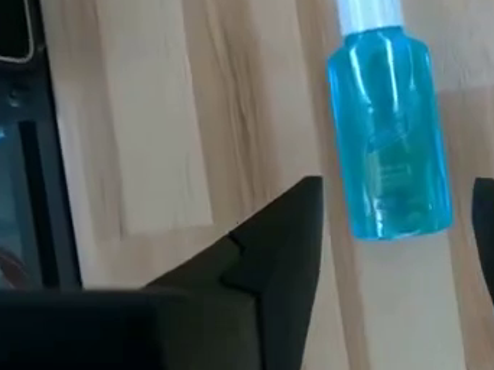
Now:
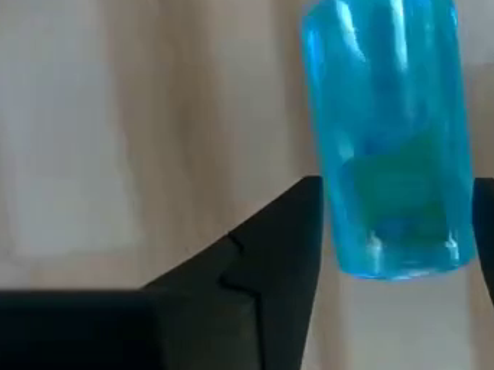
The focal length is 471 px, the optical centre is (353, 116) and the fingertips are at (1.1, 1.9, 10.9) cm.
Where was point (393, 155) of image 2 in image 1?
[387, 152]
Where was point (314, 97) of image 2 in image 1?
[333, 117]
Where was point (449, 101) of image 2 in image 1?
[426, 116]
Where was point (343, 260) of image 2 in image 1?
[353, 229]
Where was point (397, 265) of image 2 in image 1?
[394, 230]
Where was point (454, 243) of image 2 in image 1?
[434, 212]
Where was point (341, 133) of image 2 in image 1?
[352, 140]
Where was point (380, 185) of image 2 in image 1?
[379, 174]
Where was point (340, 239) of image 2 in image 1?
[353, 212]
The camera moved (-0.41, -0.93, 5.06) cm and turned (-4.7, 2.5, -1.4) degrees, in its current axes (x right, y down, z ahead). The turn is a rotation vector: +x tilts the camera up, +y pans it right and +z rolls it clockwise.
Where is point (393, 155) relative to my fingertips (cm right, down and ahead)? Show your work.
In image 1: (387, 152)
Lens distortion: small
Corrected for the turn = (387, 152) rotated by (4.7, -2.5, 1.4) degrees = (366, 114)
Shift in y = 114 - 155 = -41 px
Pixels from centre = 114 - 116 = -2 px
Depth = (focal length · move down - pixels from centre · move ahead) / shift = (471 · (-0.93) - (-2) · 5.06) / (-41) = (-438.03 - (-10.12)) / (-41) = -427.91 / (-41) = 10.4 cm
Right of the camera = (x - centre x) · depth / focal length = (393 - 353) · 10.4 / 471 = 0.9 cm
Down from the camera = (y - centre y) · depth / focal length = (155 - 116) · 10.4 / 471 = 0.9 cm
From the fingertips = (right, down, depth) - fingertips = (0.9, 0.9, 10.4) - (1.1, 1.9, 10.9) = (-0.2, -1.0, -0.5) cm
Between the fingers? maybe
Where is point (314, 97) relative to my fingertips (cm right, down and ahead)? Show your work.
In image 1: (333, 117)
Lens distortion: small, but the parallax is too slight for a reliable depth
Depth ≈ 10.9 cm
Right of the camera = (x - centre x) · depth / focal length = (314 - 353) · 10.9 / 471 = -0.9 cm
Down from the camera = (y - centre y) · depth / focal length = (97 - 116) · 10.9 / 471 = -0.4 cm
From the fingertips = (right, down, depth) - fingertips = (-0.9, -0.4, 10.9) - (1.1, 1.9, 10.9) = (-2.0, -2.3, 0.0) cm
Between the fingers? no
